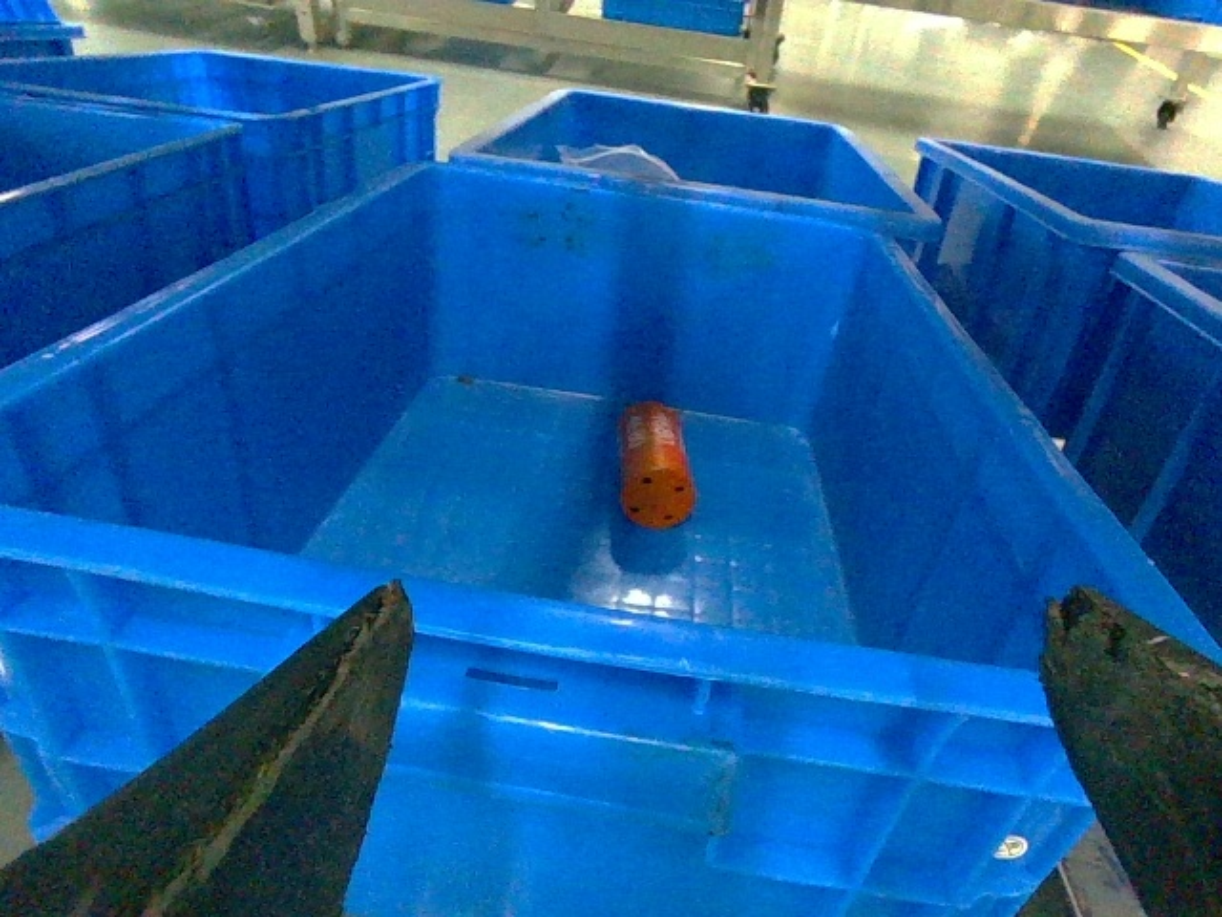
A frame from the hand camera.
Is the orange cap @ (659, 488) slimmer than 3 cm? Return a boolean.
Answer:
false
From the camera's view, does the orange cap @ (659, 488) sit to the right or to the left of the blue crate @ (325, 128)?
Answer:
right
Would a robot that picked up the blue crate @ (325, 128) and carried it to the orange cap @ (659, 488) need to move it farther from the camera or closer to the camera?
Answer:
closer
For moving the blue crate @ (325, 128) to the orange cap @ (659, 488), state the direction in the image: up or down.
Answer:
down
